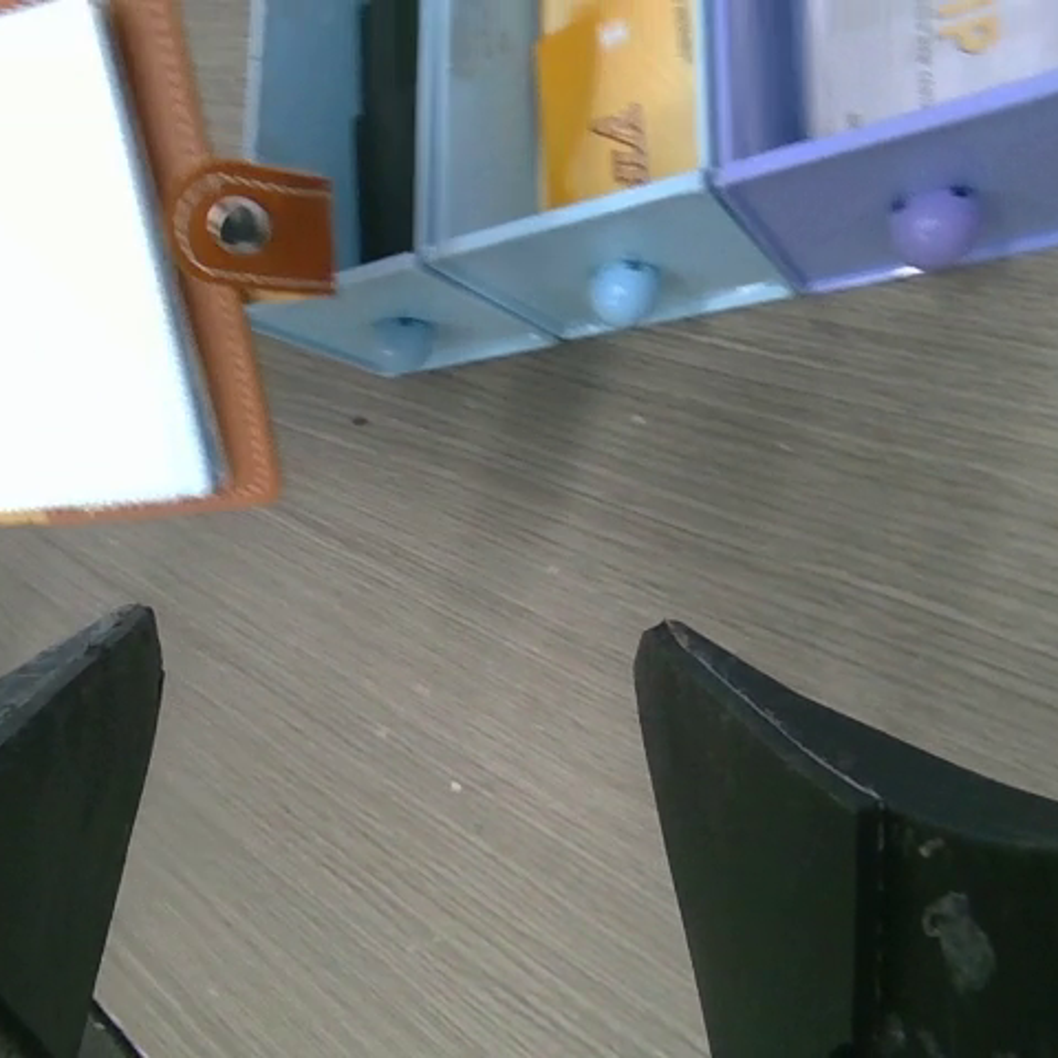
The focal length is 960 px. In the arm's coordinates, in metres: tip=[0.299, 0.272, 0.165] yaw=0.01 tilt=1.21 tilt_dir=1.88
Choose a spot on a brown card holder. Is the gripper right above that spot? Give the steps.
Brown card holder: at (276, 263)
Spot straight below the gripper: (727, 688)
Error right in the picture ≈ -0.024 m
Error up in the picture ≈ 0.071 m
Picture right, in the arm's axes = (cos(yaw), sin(yaw)) = (cos(0.01), sin(0.01)) = (1.000, 0.010)
Picture up, in the arm's axes = (-sin(yaw), cos(yaw)) = (-0.010, 1.000)
Move = error right × picture right + error up × picture up = -0.024 × (1.000, 0.010) + 0.071 × (-0.010, 1.000) = (-0.025, 0.071) m
Goal = tip + move = (0.299, 0.272) + (-0.025, 0.071) = (0.274, 0.343) m
Distance to move = √((-0.025)² + 0.071²) = 0.075 m
Lined up (within 0.02 m)? 0.075 ≥ 0.02, so no
